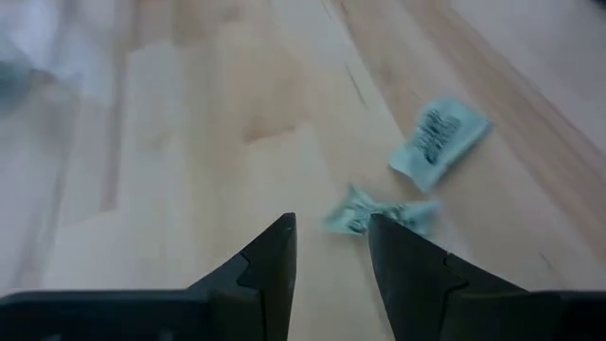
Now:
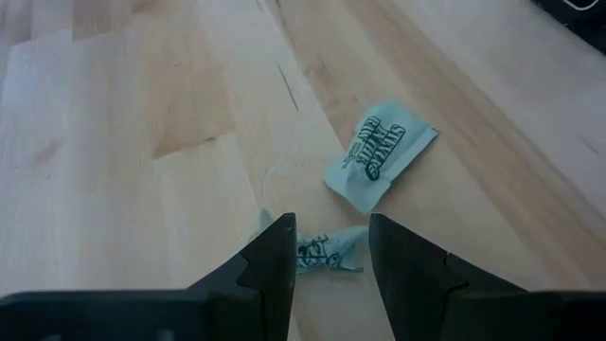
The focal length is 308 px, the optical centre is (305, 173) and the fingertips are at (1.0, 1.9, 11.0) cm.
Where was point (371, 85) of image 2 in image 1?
[430, 83]
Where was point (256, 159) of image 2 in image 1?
[330, 144]
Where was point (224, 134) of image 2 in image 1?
[303, 124]
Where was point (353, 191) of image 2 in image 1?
[415, 172]
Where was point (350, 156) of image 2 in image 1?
[412, 143]
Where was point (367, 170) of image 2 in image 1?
[427, 155]
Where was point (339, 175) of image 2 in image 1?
[402, 159]
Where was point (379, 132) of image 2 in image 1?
[437, 123]
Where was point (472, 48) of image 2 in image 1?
[529, 49]
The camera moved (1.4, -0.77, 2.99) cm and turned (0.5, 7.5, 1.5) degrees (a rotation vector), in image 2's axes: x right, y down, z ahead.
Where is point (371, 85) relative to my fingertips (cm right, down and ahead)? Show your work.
Same point in image 1: (430, 83)
Lens distortion: small
Without the rotation = (430, 83) rotated by (-0.5, -7.5, -1.5) degrees = (383, 87)
Parallax in x = 383 - 371 = 12 px
Pixels from centre = 383 - 305 = 78 px
Depth = (focal length × move right - pixels from centre × move ahead) / parallax = (308 × 1.4 - 78 × 2.99) / 12 = (431.2 - 233.22) / 12 = 197.98 / 12 = 16.5 cm
Right of the camera = (x - centre x) × depth / focal length = (371 - 305) × 16.5 / 308 = 3.5 cm
Down from the camera = (y - centre y) × depth / focal length = (85 - 173) × 16.5 / 308 = -4.7 cm
From the fingertips = (right, down, depth) - fingertips = (3.5, -4.7, 16.5) - (1.0, 1.9, 11.0) = (2.5, -6.6, 5.5) cm
Between the fingers? no
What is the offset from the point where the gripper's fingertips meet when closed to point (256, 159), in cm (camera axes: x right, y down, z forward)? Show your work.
Same point in image 1: (330, 144)
Lens distortion: small
Without the rotation = (330, 144) rotated by (-0.5, -7.5, -1.5) degrees = (289, 147)
Parallax in x = 289 - 256 = 33 px
Pixels from centre = 289 - 305 = -16 px
Depth = (focal length × move right - pixels from centre × move ahead) / parallax = (308 × 1.4 - (-16) × 2.99) / 33 = (431.2 - (-47.84)) / 33 = 479.04 / 33 = 14.5 cm
Right of the camera = (x - centre x) × depth / focal length = (256 - 305) × 14.5 / 308 = -2.3 cm
Down from the camera = (y - centre y) × depth / focal length = (159 - 173) × 14.5 / 308 = -0.7 cm
From the fingertips = (right, down, depth) - fingertips = (-2.3, -0.7, 14.5) - (1.0, 1.9, 11.0) = (-3.3, -2.6, 3.5) cm
Between the fingers? no
